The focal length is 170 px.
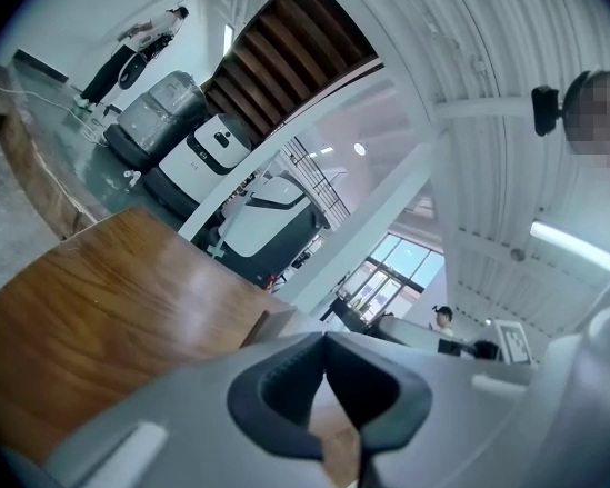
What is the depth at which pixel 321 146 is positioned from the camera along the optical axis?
6603mm

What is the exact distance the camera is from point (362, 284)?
7343 millimetres

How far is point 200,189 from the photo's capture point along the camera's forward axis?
148.0 centimetres

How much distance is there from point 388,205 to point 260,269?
1.188 meters

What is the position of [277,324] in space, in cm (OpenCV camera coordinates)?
(-3.1, 8.6, 16.9)

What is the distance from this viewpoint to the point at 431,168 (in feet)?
4.458

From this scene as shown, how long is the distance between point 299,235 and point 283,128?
34.03 inches

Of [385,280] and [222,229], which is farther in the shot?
[385,280]

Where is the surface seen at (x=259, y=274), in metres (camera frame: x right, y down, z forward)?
(-0.394, 0.257, 1.416)

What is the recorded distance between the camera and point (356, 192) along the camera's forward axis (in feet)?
24.364

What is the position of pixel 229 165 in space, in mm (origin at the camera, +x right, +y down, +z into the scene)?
(-754, -780, 1524)

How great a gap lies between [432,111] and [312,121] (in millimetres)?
1170

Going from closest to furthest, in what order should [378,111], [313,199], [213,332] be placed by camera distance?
[213,332], [313,199], [378,111]

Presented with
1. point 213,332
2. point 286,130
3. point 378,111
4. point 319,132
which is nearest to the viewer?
point 213,332

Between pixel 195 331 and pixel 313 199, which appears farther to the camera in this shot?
pixel 313 199

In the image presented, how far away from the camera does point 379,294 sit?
21.546 ft

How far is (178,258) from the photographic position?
35.0cm

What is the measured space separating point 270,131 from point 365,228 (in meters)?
2.091

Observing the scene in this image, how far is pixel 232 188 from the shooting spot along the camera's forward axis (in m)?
1.011

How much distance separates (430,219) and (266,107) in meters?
6.593

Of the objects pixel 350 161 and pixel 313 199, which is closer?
pixel 313 199

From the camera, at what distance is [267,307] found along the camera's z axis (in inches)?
20.76

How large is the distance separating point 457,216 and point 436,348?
2.822 meters
